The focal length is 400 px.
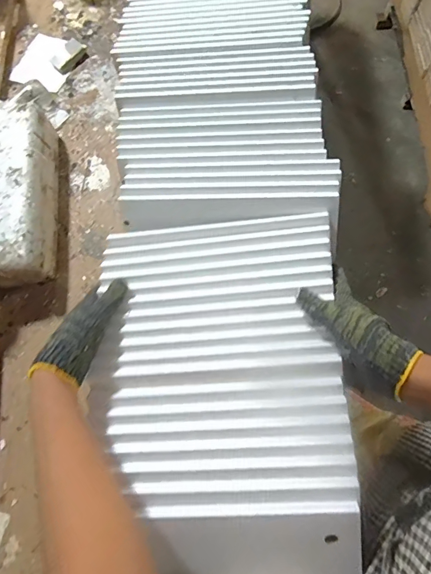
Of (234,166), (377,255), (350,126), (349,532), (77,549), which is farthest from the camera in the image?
(350,126)

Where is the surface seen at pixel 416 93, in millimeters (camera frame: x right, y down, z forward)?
(784, -754, 1448)

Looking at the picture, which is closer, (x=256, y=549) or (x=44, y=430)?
(x=44, y=430)

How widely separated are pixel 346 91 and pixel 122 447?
171.2cm

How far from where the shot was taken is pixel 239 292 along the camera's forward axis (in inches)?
19.91

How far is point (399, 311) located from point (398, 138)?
69.0 centimetres

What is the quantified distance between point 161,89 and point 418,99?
1308 millimetres

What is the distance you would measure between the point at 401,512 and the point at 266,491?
151mm

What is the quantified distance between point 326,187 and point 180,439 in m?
0.355

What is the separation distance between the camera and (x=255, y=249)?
0.513 meters

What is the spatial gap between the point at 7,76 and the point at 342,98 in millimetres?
1405

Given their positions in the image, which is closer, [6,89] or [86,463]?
[86,463]

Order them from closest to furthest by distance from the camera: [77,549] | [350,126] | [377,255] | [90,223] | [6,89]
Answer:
[77,549] → [90,223] → [6,89] → [377,255] → [350,126]

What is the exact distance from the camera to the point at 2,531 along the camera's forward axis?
1.856 feet

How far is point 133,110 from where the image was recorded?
1.909 ft

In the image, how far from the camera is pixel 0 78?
29.13 inches

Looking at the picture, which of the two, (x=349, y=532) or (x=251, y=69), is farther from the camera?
(x=251, y=69)

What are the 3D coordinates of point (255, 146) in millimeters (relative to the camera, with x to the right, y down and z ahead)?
(57, -202, 542)

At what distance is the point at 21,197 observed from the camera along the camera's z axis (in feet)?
1.893

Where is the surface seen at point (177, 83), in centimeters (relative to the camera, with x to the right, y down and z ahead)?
(-5.9, -31.6, 57.7)

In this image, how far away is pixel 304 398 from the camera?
47.4 centimetres

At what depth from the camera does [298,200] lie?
0.513 m

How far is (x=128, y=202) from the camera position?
545 millimetres
